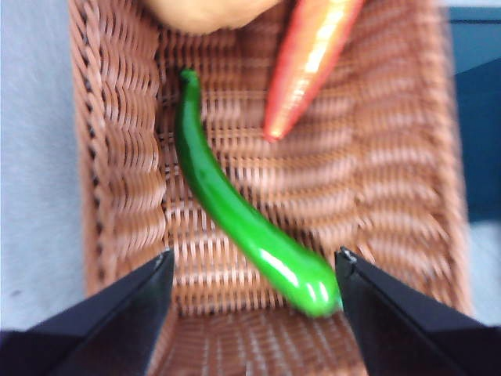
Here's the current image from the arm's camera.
How much up-down offset separates the potato at (207, 12) from the TCP's approach line in the tool frame? Use cm. Up 9.3 centimetres.
How far to go forward till I'm level with the wicker basket at (118, 197)? Use cm. Approximately 3.8 centimetres.
Relative move from jaws to the carrot at (309, 66)? Use cm. Right 3.1 centimetres, up 6.6 centimetres, forward 10.5 centimetres.
Determine the lateral and vertical displacement of the end effector required to align it with the wicker basket at (118, 197) in the gripper's frame. Use cm. Left 6.3 centimetres, up 1.0 centimetres.
How far is it, along the gripper's heading, from the fingertips to the pepper at (243, 215)? Use cm. Approximately 6.4 centimetres.
